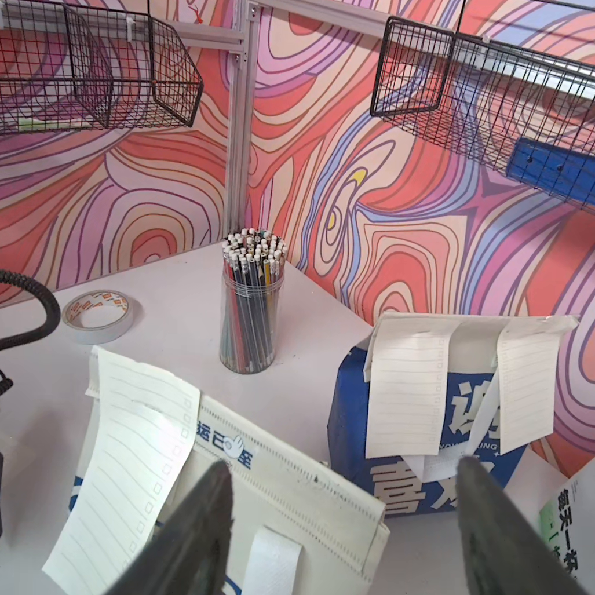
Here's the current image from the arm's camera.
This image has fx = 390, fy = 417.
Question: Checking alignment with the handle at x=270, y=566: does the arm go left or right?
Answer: left

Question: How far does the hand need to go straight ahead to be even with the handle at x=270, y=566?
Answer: 50 mm

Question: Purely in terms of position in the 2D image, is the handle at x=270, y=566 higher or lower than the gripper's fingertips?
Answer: lower

